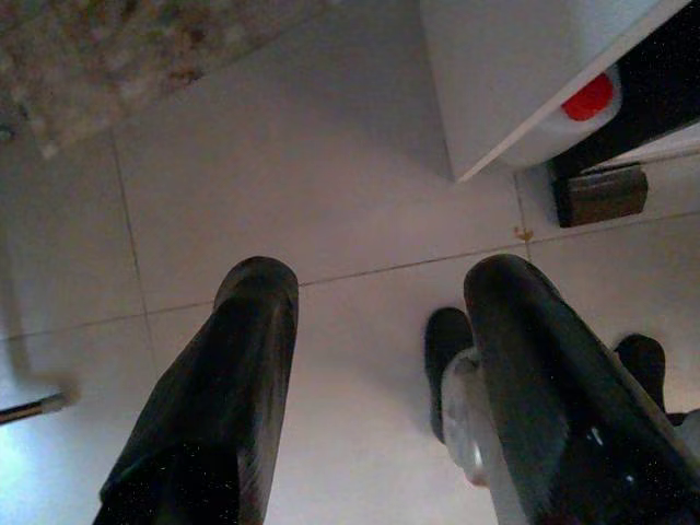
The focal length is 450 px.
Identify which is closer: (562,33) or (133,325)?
(562,33)

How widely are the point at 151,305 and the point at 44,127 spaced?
315mm

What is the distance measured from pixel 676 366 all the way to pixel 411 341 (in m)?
0.363

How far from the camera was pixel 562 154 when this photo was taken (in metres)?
0.549

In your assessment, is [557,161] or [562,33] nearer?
[562,33]

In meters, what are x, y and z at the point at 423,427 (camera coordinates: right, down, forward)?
(0.101, 0.233, 0.619)

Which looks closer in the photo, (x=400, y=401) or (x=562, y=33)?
(x=562, y=33)

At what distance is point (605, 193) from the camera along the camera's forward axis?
57.0cm

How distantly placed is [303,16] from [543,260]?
1.590ft

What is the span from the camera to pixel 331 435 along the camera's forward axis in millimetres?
626

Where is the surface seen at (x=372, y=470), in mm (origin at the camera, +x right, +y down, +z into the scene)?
(30, 296, 622)

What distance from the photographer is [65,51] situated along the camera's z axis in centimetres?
66.2

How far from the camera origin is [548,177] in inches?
23.79

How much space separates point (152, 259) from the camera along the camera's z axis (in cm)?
66.1

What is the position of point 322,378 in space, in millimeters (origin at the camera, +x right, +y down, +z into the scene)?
(-41, 167, 628)

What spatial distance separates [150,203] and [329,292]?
30.0 centimetres

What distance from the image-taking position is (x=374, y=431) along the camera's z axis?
622mm

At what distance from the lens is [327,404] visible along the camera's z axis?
626mm

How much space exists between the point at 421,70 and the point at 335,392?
1.531 ft

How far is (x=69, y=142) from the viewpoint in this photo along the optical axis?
665 mm

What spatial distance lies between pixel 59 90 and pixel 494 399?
795mm
